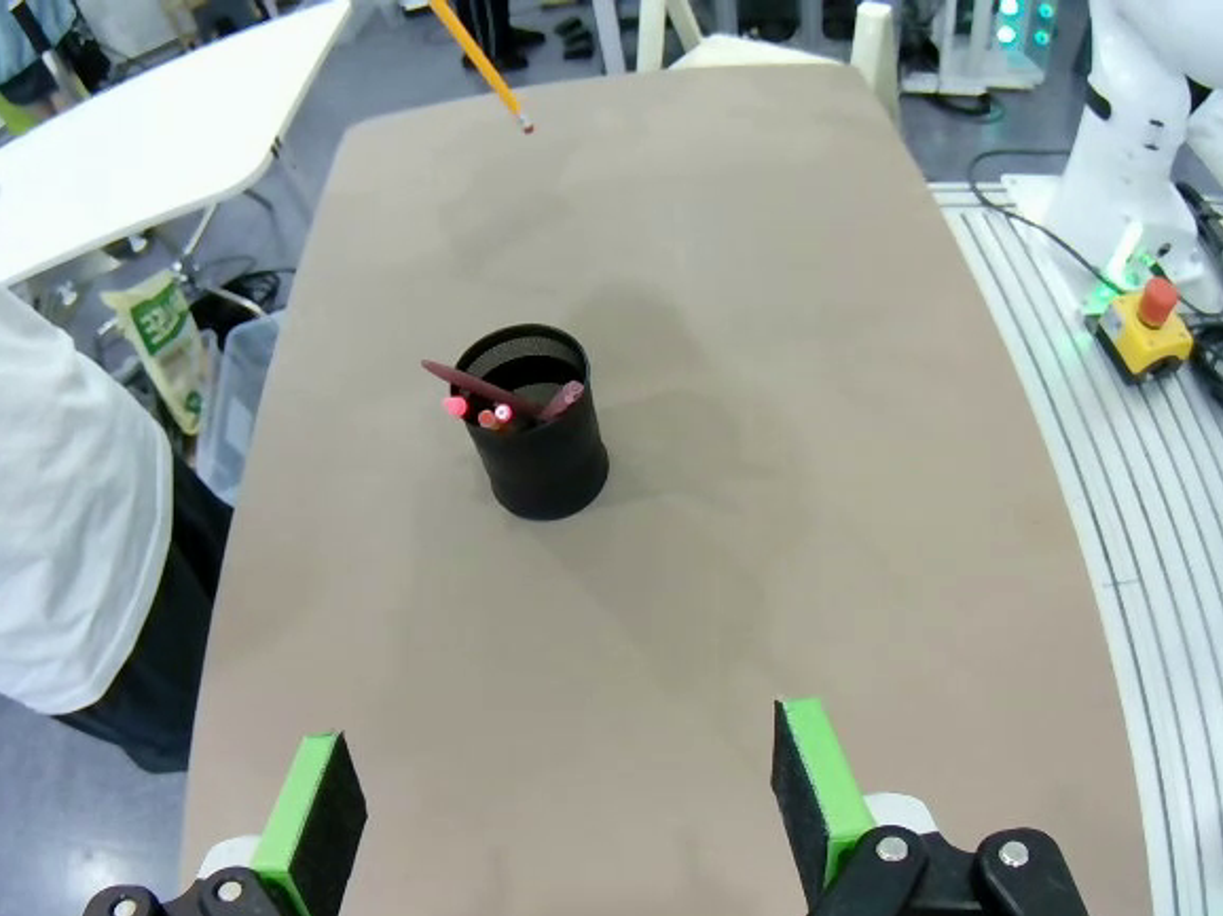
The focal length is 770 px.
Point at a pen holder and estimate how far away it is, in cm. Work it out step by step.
Pixel: (546, 464)
Endpoints: (514, 327), (553, 520)
Apparent size = √((553 - 514)² + (520 - 327)²) = 197 px
True size ≈ 12.7 cm
Distance from the camera = focal length · true size / apparent size = 770 · 12.7 / 197 = 49.6 cm
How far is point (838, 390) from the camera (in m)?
0.515
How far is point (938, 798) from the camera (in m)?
0.374
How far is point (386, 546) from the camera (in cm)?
52.1
